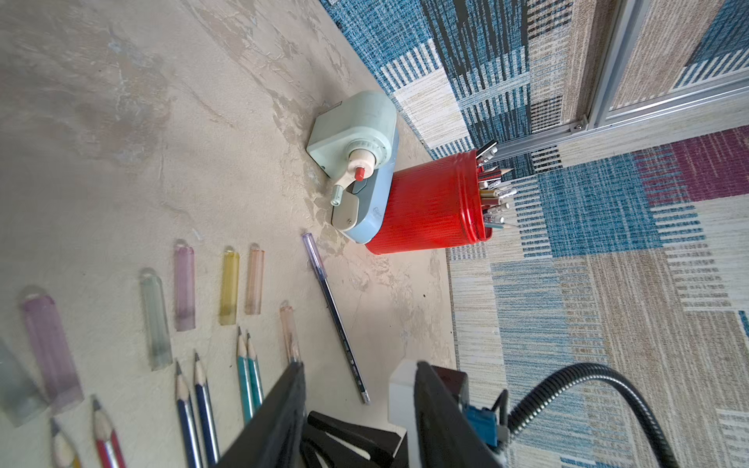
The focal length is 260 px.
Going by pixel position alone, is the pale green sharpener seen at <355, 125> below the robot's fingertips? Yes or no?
No
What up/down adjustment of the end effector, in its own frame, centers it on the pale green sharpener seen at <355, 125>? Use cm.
5.6 centimetres up
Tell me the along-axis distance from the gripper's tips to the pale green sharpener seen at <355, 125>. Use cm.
~20.0 centimetres
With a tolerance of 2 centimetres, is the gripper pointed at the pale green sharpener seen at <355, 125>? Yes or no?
No
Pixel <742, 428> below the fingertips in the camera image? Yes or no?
Yes
